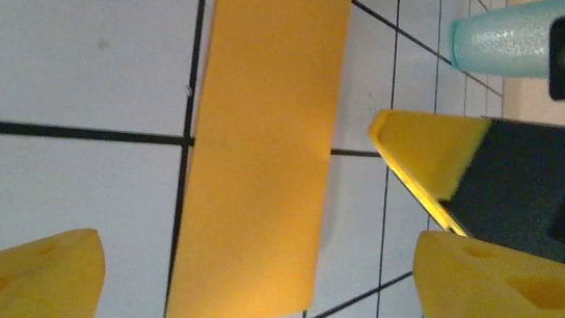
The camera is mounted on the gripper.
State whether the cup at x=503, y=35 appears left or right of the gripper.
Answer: Right
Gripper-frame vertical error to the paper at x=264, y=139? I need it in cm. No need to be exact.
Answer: 4 cm down
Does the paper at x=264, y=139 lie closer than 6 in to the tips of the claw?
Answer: Yes
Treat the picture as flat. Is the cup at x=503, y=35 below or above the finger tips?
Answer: Above
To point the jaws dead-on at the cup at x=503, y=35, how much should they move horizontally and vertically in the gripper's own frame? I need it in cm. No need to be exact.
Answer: 23 cm right and 4 cm down
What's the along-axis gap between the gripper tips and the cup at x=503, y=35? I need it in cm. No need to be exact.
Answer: About 30 cm
